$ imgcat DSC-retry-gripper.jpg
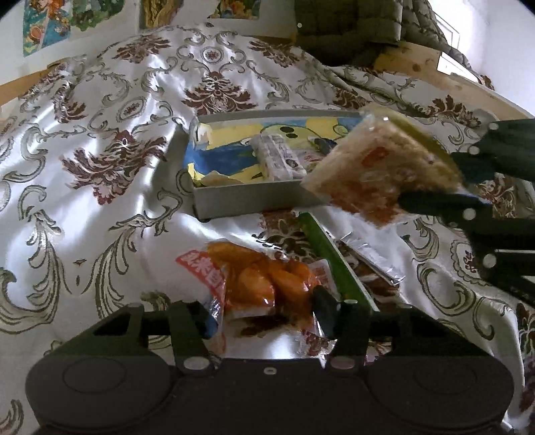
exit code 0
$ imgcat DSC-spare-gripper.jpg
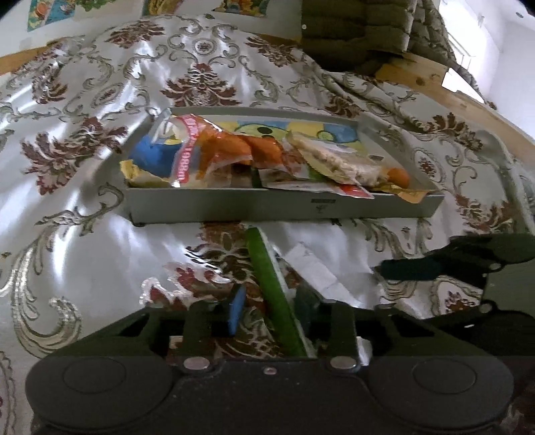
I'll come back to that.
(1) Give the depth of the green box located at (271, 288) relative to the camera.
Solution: approximately 17.3cm
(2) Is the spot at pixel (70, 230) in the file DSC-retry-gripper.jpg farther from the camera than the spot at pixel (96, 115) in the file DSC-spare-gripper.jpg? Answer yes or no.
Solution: no
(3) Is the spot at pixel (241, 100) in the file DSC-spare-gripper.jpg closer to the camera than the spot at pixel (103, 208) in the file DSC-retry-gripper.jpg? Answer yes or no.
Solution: no
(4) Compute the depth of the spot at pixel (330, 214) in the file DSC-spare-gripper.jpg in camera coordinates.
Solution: approximately 23.6cm
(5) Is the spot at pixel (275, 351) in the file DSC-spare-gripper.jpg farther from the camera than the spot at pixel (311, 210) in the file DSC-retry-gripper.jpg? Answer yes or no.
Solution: no
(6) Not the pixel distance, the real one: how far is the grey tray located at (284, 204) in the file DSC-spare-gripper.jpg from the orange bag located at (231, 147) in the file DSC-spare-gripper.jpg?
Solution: approximately 6.7cm
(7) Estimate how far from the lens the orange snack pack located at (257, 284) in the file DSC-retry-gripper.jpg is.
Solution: approximately 14.2cm
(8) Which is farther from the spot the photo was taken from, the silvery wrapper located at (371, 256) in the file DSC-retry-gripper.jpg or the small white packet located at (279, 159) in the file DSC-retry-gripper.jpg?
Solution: the small white packet
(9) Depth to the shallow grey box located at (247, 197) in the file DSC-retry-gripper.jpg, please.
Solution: approximately 23.4cm
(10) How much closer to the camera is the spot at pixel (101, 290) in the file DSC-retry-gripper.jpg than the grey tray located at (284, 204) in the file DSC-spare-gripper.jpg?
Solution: 7.2cm
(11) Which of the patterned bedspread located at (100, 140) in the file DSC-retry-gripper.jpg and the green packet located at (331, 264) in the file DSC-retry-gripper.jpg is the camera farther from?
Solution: the patterned bedspread
